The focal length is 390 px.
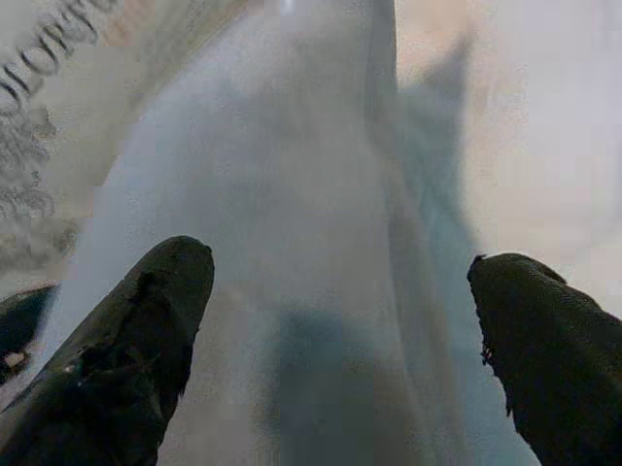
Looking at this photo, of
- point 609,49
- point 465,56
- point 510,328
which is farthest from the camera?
point 465,56

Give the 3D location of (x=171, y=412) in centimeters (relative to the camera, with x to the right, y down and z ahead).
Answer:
(-2.5, 3.3, 7.1)

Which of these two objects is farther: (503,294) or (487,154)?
(487,154)

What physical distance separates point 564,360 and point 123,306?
0.08 meters

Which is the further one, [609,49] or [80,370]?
[609,49]

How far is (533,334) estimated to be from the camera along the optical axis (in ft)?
0.25

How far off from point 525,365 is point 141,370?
72 millimetres

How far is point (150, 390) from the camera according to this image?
65mm

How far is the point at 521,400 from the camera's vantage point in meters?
0.08

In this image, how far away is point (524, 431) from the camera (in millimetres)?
76

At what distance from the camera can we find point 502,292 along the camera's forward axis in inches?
3.46

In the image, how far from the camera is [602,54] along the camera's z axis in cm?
21.5

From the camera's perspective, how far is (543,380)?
0.07 metres

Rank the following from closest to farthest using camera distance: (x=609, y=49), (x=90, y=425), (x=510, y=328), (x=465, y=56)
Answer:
(x=90, y=425) < (x=510, y=328) < (x=609, y=49) < (x=465, y=56)

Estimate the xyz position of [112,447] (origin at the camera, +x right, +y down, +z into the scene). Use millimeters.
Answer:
(-30, 33, 60)

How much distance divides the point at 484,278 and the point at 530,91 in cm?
19.4

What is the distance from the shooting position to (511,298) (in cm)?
8.5

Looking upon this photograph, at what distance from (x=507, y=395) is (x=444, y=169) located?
0.628ft

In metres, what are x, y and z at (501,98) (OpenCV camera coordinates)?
(0.123, -0.085, 0.250)

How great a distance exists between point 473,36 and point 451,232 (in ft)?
0.58

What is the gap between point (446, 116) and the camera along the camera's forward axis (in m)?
0.28

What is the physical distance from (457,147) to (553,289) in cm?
19.3
